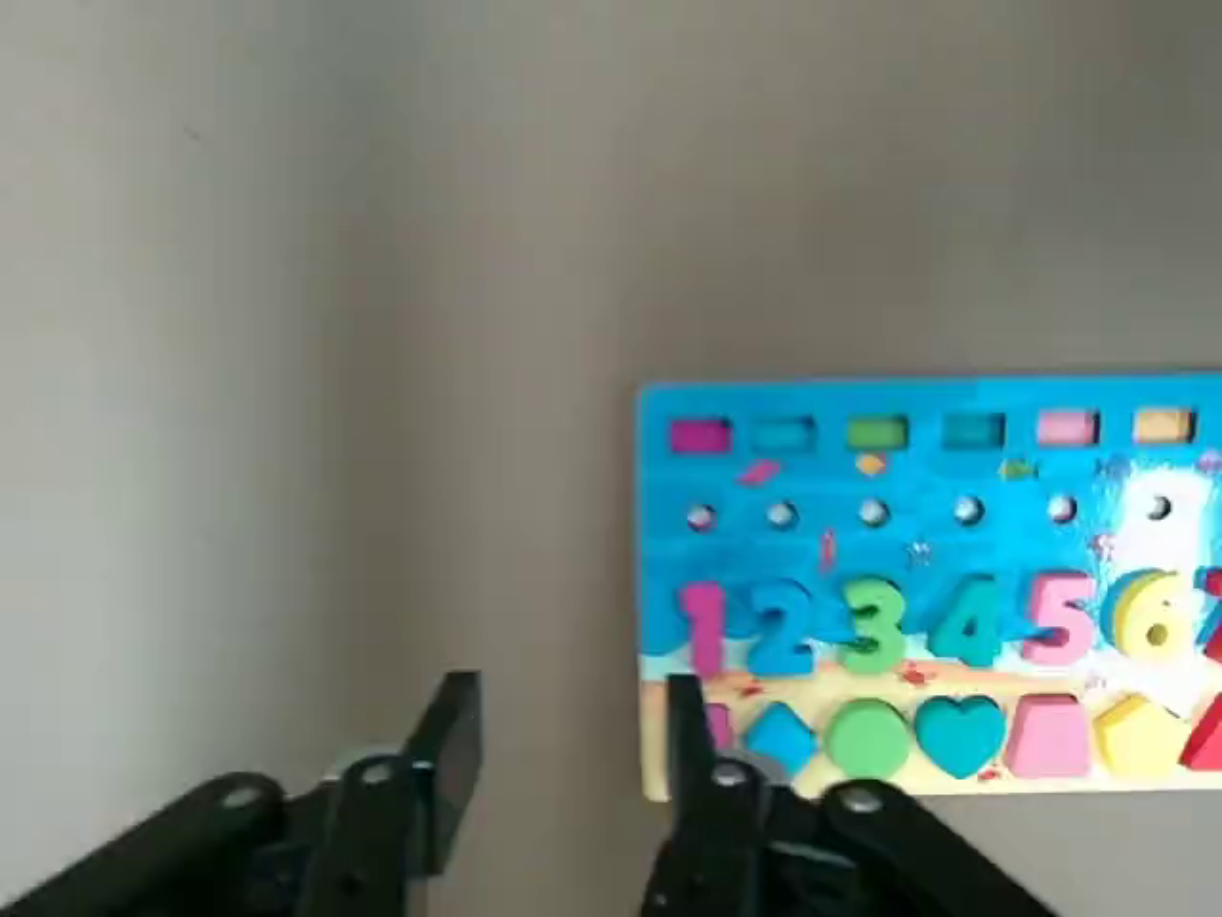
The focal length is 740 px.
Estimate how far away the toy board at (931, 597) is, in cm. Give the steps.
Physical size ≈ 17.6 cm
Edges: (928, 379), (934, 792)
Size in the image = √((934 − 928)² + (792 − 379)²) = 413 px
Depth = focal length × physical size ÷ size in the image = 740 × 17.6 ÷ 413 = 31.5 cm
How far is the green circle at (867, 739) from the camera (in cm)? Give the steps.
Physical size ≈ 3.4 cm
Edges: (827, 739), (909, 739)
Size in the image = 909 − 827 = 82 px
Depth = focal length × physical size ÷ size in the image = 740 × 3.4 ÷ 82 = 30.7 cm
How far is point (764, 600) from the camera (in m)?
0.298
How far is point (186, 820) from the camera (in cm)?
9.7
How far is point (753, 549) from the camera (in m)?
0.300
